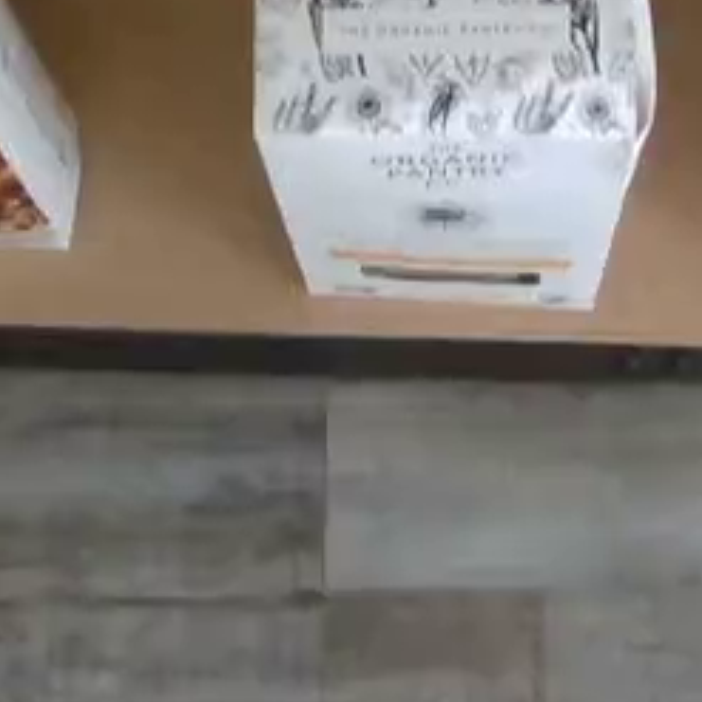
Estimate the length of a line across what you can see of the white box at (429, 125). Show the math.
Real size ≈ 12.1 cm
Opposite edges: (255, 118), (647, 135)
Apparent size = sqrt((647 - 255)^2 + (135 - 118)^2) = 392 px
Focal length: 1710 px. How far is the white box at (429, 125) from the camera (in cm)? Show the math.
Distance from the camera = focal length * real size / apparent size = 1710 * 12.1 / 392 = 52.8 cm
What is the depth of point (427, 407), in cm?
77.5
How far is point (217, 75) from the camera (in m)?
0.720
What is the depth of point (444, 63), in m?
0.527
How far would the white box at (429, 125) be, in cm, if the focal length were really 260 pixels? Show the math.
Distance from the camera = focal length * real size / apparent size = 260 * 12.1 / 392 = 8.0 cm
